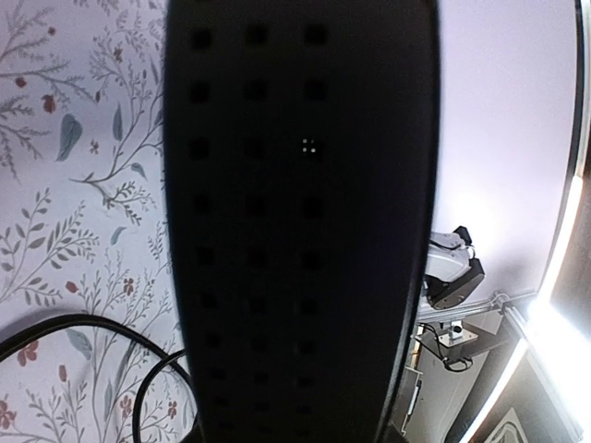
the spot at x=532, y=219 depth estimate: 76cm
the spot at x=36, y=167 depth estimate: 13cm
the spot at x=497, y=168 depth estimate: 69cm
